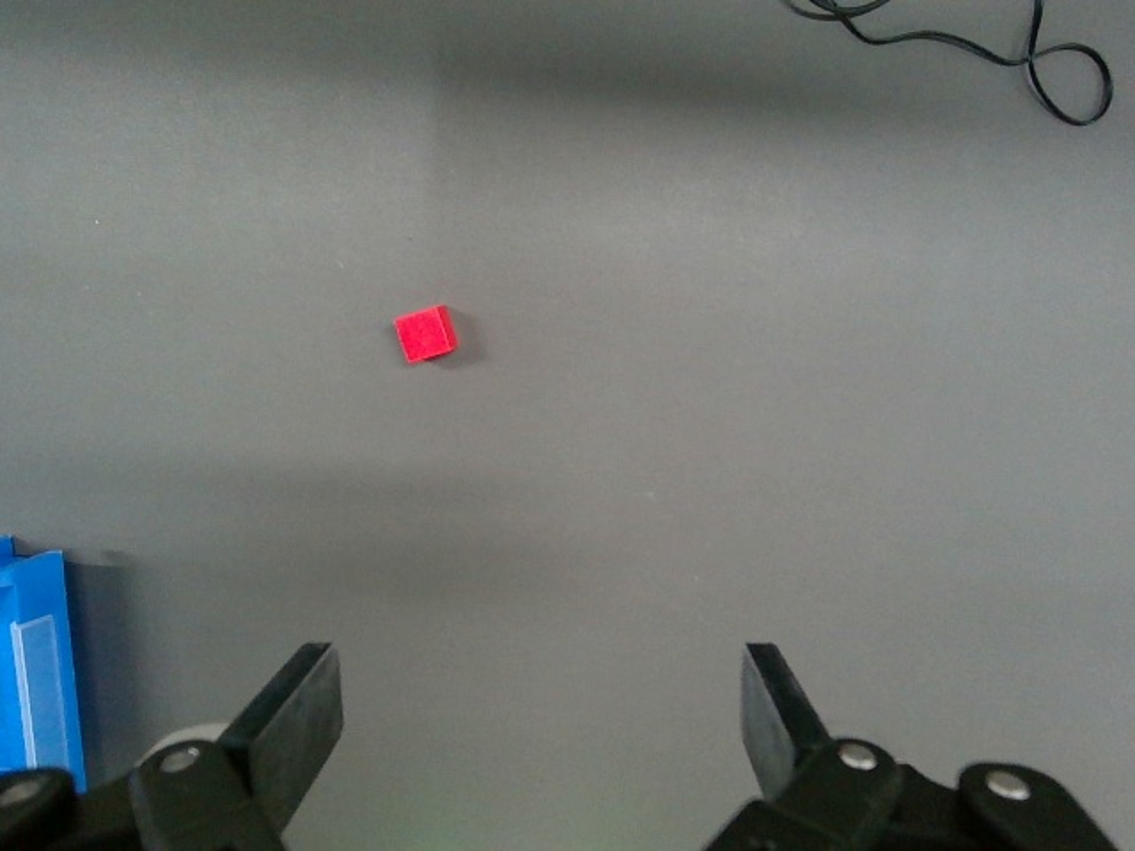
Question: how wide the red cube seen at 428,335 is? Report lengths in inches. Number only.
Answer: 1.7

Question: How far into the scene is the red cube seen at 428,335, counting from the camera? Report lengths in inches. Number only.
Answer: 21.8

